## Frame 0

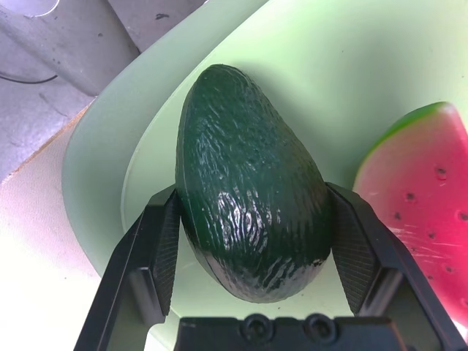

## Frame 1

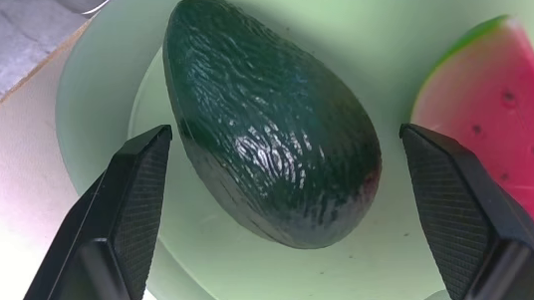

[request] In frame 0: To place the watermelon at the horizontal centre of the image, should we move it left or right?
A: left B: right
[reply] A
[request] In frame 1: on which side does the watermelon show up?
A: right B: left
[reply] A
